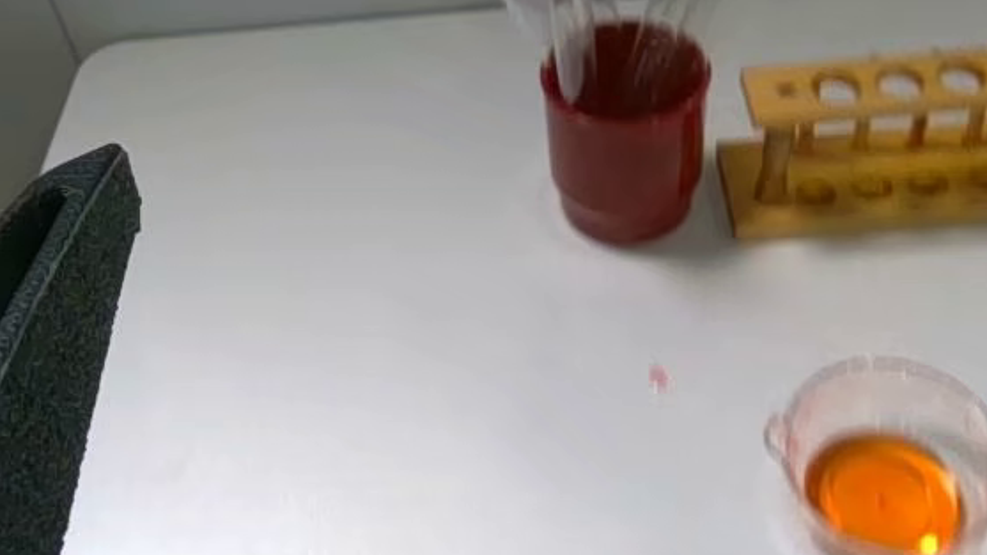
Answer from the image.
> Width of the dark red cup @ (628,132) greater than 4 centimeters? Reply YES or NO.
YES
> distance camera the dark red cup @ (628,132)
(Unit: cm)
52.9 centimeters
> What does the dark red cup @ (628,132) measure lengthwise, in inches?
4.4 inches
